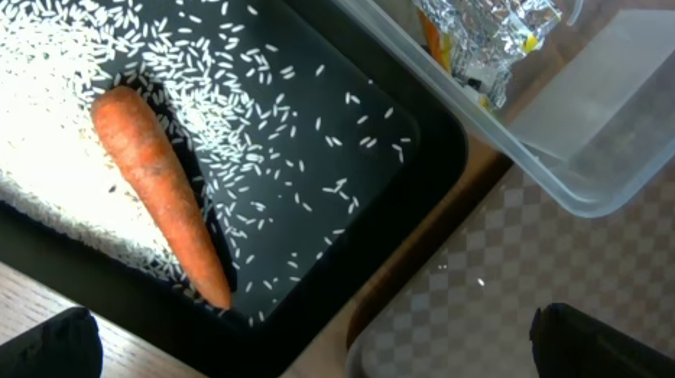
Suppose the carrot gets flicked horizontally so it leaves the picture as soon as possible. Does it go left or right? left
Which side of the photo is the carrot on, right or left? left
